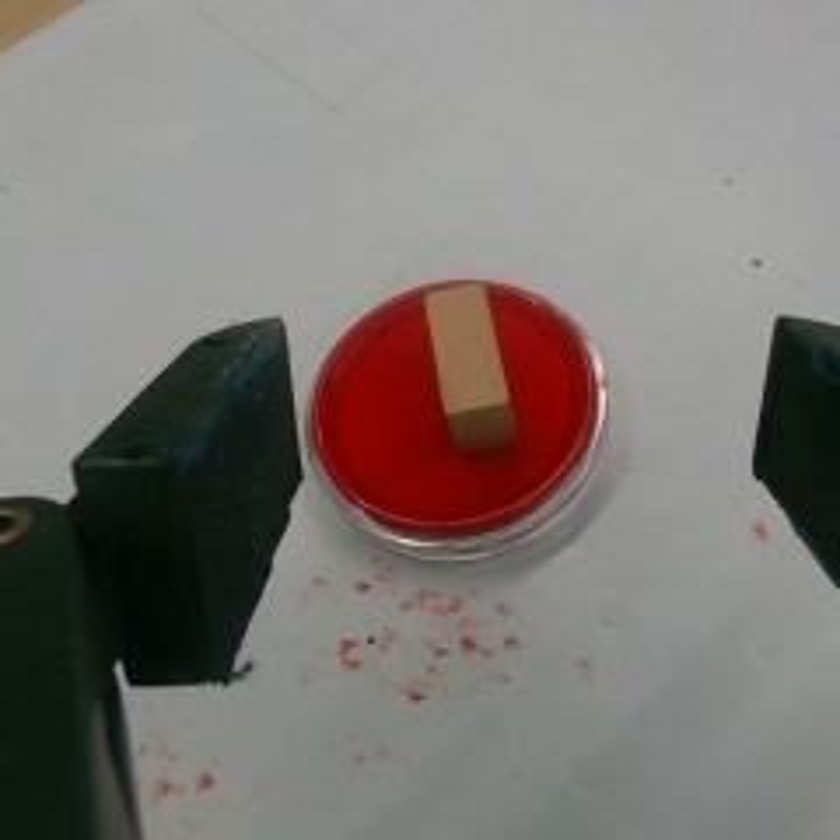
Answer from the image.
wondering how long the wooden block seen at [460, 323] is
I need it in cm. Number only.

4.1

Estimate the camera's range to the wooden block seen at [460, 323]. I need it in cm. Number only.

18.4

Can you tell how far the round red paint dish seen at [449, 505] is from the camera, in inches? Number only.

7.4

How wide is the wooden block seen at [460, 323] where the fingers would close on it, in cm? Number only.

1.4

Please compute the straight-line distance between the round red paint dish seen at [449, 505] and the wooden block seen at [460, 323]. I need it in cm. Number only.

4.5

